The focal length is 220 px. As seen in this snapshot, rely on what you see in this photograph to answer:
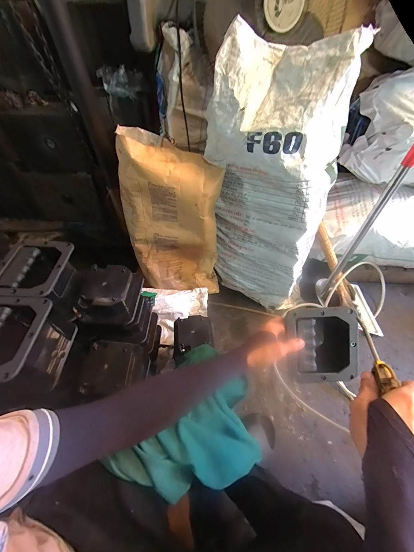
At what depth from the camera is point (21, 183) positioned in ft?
3.917

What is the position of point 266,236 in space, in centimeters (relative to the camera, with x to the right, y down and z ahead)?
(20.6, -13.6, 77.8)

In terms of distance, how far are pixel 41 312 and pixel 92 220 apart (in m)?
1.004

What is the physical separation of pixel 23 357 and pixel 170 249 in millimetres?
609

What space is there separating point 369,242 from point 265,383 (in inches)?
27.64

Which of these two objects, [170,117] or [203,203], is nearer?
[203,203]

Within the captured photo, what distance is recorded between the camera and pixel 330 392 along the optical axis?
0.799m

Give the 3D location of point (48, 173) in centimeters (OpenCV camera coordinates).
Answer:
(-81.6, -52.5, 115.1)

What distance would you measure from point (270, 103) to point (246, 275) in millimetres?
596

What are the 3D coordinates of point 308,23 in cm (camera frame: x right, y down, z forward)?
(28.1, -69.9, 61.9)

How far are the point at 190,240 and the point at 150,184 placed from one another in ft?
0.787

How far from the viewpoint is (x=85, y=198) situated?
1.249 meters

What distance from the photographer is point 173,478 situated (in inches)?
14.86

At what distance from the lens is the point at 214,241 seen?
0.844 metres

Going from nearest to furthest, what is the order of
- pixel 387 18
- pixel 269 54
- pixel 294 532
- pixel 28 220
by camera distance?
pixel 294 532, pixel 269 54, pixel 387 18, pixel 28 220

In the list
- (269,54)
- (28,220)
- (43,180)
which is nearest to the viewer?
(269,54)

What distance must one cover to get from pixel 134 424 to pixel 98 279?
343mm

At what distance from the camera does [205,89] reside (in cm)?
74.2

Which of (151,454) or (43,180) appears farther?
(43,180)

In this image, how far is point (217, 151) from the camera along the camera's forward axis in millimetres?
661

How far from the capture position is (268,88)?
22.53 inches

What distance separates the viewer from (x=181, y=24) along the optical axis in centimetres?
68.7

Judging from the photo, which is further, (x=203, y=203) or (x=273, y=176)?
(x=203, y=203)
